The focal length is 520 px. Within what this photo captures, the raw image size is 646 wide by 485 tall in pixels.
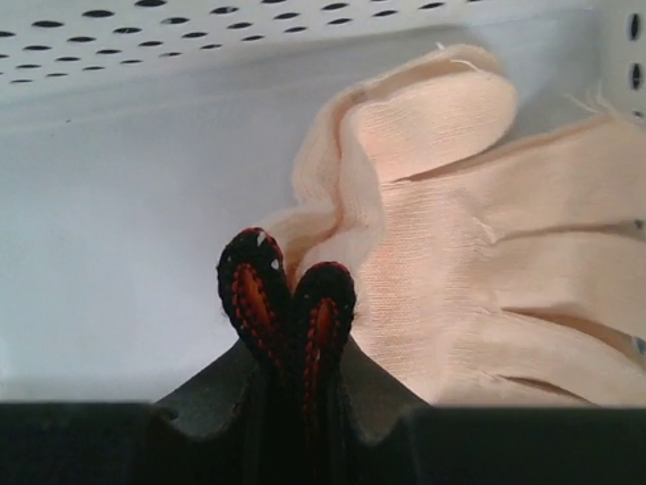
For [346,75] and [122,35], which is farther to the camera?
[346,75]

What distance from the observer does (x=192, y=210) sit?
20.6cm

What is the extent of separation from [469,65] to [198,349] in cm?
15.0

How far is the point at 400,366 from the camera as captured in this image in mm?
186

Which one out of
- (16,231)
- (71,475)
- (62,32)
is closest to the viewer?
(71,475)

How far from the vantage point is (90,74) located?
0.19 m

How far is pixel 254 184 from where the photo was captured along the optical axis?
0.659 feet

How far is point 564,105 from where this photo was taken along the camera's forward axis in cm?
18.5

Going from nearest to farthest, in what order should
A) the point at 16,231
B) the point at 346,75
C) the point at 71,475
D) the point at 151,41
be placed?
the point at 71,475 → the point at 151,41 → the point at 346,75 → the point at 16,231

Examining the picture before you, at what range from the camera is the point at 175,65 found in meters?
0.19

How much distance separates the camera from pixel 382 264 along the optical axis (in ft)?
0.59

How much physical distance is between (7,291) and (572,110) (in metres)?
0.24

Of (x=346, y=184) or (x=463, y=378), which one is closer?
(x=346, y=184)

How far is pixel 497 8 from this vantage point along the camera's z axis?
0.18m

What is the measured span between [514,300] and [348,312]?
0.353 ft

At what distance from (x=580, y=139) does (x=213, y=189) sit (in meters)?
0.13

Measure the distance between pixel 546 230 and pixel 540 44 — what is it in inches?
2.54

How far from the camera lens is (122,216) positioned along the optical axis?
212 mm

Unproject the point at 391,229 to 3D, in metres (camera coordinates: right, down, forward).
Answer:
(0.024, -0.004, 0.180)

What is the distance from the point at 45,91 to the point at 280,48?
98mm

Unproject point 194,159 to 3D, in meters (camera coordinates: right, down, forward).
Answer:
(-0.050, -0.033, 0.203)

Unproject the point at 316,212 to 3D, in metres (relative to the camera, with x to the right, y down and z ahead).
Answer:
(-0.002, -0.010, 0.169)

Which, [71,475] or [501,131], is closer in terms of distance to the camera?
[71,475]
